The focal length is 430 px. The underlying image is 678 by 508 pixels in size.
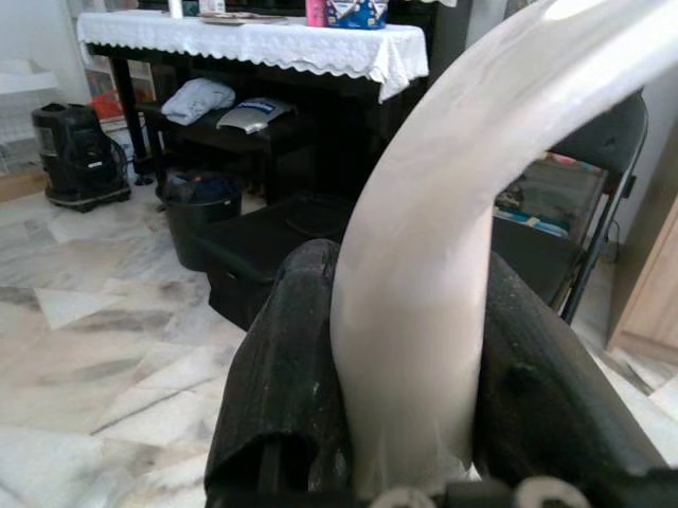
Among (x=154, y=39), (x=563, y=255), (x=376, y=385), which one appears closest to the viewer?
(x=376, y=385)

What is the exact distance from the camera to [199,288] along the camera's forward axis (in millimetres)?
1247

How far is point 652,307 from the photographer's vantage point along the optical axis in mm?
1022

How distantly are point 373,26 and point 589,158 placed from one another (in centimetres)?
61.0

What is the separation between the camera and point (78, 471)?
803 millimetres

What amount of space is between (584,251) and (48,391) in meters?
1.176

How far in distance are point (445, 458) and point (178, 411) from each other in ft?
3.165

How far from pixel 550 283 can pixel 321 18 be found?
85.8 cm

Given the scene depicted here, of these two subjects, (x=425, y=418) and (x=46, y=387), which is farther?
(x=46, y=387)

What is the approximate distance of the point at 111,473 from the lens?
80.0 centimetres

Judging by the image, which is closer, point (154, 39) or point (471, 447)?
point (471, 447)

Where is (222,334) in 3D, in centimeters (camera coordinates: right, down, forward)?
(-29.5, 22.2, 108.7)

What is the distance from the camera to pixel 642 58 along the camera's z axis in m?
0.060

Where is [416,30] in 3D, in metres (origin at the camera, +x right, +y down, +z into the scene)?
(0.196, -0.548, 1.076)

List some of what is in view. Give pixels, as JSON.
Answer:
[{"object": "upright dustpan", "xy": [466, 211]}]

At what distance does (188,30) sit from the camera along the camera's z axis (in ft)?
4.254

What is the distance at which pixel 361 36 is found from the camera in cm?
100.9

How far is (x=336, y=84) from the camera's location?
110.5 cm
